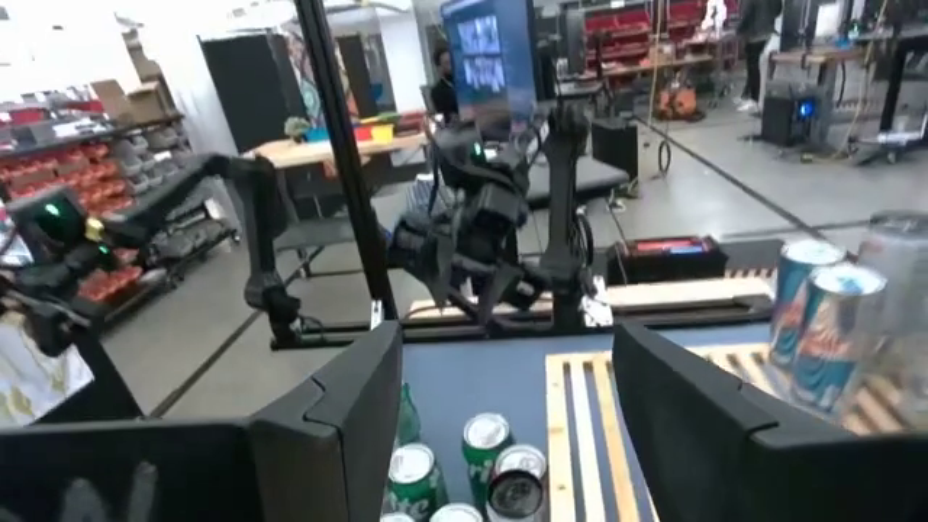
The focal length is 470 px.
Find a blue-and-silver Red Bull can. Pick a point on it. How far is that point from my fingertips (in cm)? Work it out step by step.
Where the fingertips would meet: pixel (514, 343), depth ≈ 10.9 cm
Blue-and-silver Red Bull can: pixel (806, 254), depth ≈ 46.3 cm
Ahead = object depth - fingertip depth = 46.3 - 10.9 = 35.4 cm
Right of the fingertips ≈ 32.8 cm
Down from the fingertips ≈ -2.7 cm
Straight-line distance = √(ahead² + right² + down²) = √(35.4² + 32.8² + (-2.7)²) = 48.3 cm
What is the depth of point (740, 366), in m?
0.530
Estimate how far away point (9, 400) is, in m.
1.558
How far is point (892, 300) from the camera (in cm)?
44.2
